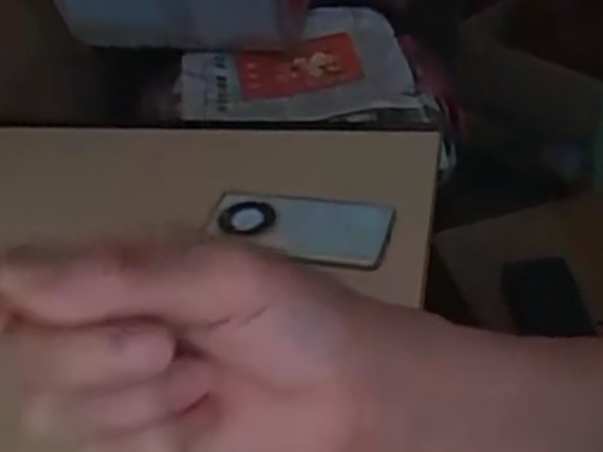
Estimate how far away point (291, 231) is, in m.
0.721
